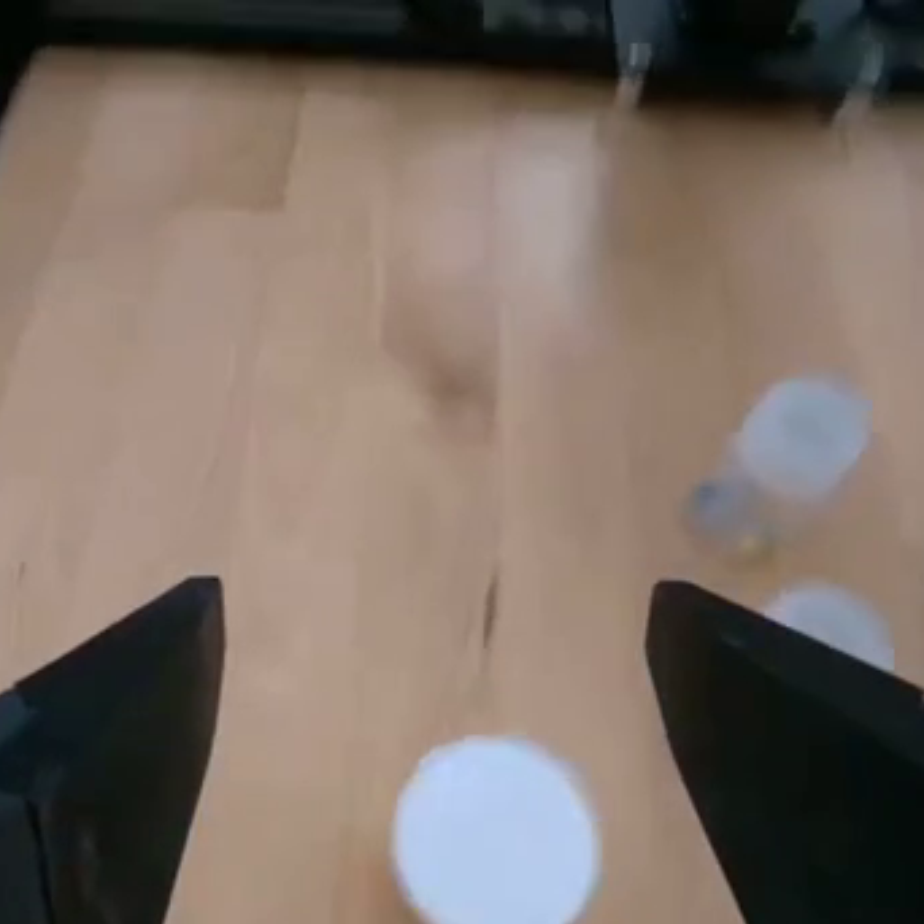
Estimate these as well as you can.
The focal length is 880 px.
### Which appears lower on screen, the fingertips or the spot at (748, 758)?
the spot at (748, 758)

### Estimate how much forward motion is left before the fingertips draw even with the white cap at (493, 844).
5.2 cm

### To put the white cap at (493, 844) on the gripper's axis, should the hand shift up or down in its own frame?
down

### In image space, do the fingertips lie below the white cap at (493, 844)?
no

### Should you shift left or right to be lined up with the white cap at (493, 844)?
right

